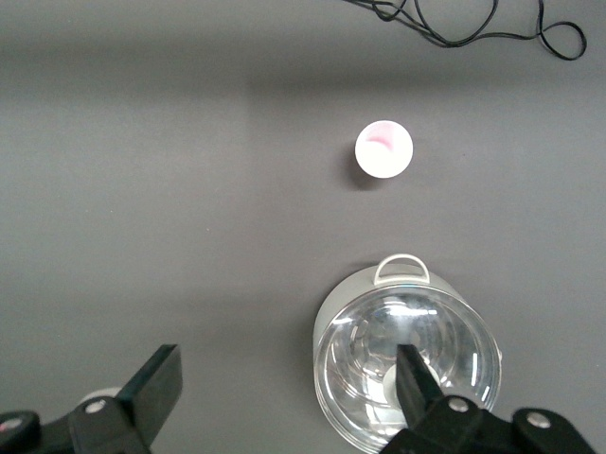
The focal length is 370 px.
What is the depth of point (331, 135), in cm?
57.5
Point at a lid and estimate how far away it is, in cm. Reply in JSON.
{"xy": [421, 316], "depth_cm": 57.2}
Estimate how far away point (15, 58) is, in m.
0.58
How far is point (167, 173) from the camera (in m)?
0.59
